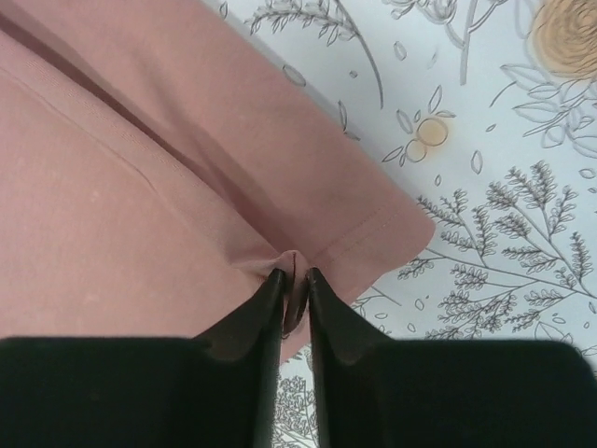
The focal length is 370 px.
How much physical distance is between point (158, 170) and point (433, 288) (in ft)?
0.47

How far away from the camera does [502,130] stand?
0.499 ft

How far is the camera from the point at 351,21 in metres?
0.14

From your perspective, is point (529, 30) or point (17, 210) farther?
point (17, 210)

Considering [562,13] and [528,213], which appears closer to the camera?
[562,13]

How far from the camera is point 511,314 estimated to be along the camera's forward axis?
0.615 feet

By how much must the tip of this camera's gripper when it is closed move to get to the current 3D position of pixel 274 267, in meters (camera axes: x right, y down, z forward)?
(-0.009, -0.002, 0.011)

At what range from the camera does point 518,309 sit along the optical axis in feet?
0.61

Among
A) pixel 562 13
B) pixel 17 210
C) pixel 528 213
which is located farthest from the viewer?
pixel 17 210

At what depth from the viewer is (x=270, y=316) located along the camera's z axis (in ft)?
0.31

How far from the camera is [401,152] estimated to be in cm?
15.9

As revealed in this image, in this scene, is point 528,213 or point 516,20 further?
point 528,213

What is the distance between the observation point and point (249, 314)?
96 mm

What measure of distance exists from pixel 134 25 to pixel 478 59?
5.33 inches

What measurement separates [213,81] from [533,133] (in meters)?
0.13

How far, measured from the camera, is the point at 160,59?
146 mm

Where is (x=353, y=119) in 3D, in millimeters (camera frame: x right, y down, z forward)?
(23, -46, 156)

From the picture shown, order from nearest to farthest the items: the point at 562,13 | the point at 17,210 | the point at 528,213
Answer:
1. the point at 562,13
2. the point at 528,213
3. the point at 17,210

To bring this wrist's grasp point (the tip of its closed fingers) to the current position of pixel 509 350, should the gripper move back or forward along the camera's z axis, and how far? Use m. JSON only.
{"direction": "back", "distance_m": 0.116}

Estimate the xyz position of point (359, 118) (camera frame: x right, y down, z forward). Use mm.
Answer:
(26, -47, 155)

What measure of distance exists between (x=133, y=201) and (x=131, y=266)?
0.04m

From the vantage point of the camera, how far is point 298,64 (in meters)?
0.15

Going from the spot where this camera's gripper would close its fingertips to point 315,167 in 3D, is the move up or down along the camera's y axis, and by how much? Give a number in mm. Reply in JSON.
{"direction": "up", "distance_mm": 45}

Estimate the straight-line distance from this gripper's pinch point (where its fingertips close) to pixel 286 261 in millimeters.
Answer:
8

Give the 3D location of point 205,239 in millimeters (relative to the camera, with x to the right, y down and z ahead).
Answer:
(-45, 5, 179)

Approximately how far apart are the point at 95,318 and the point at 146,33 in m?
0.16

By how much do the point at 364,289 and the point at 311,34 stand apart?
116 millimetres
